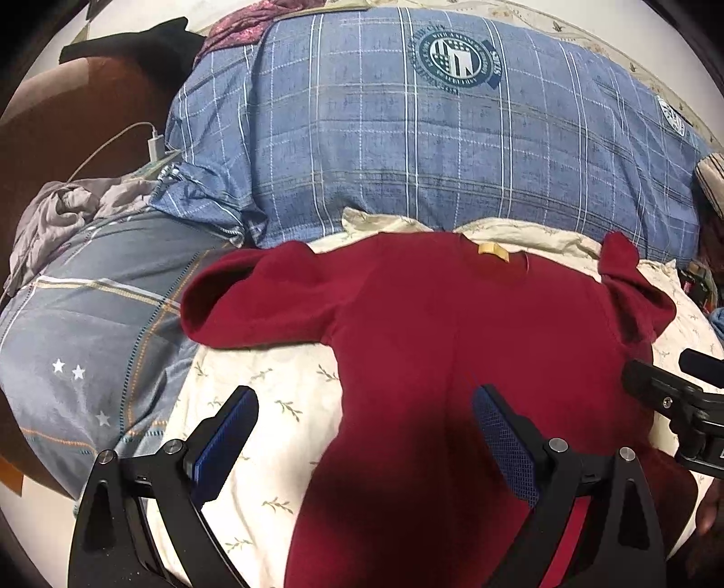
Query: How far into the scene is the spot at [284, 160], counting from the camera in inches? Tell me briefly.
Result: It's roughly 15.7 in from the lens.
Query: Does the spot at [356, 533] sit beyond the 2 in mark from the camera? Yes or no?
Result: yes
Query: How far is the spot at [284, 160] away from the spot at [356, 533] in inches? Tell me briefly.
Result: That's roughly 19.0 in.
Query: Which has the larger depth value, the spot at [346, 532] or the spot at [305, 259]? Tell me briefly.
Result: The spot at [305, 259], by depth.
Query: Find the real distance, not the image one, between the spot at [305, 259] and the spot at [183, 354]. Measure in inches. Tell me briefly.
Result: That's roughly 7.3 in.
Query: Quick one: depth of the spot at [278, 98] in inches? Tell me briefly.
Result: Approximately 14.1 in.
Query: Check if the spot at [183, 354] is closer to camera than the spot at [587, 173]. Yes or no?
Result: yes
